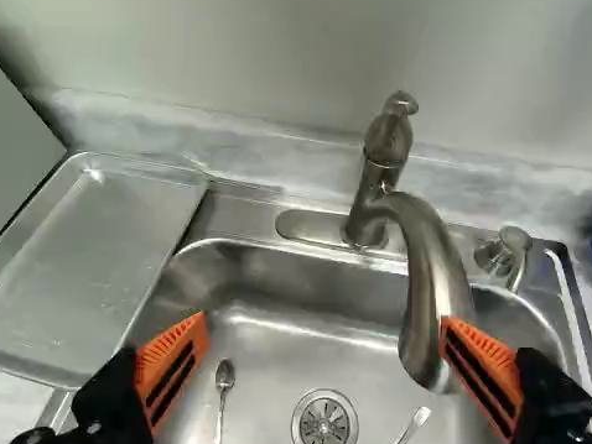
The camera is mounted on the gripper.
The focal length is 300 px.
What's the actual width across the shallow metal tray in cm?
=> It measures about 32.7cm.
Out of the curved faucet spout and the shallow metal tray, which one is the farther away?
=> the shallow metal tray
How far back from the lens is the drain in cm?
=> Its depth is about 51.3cm.
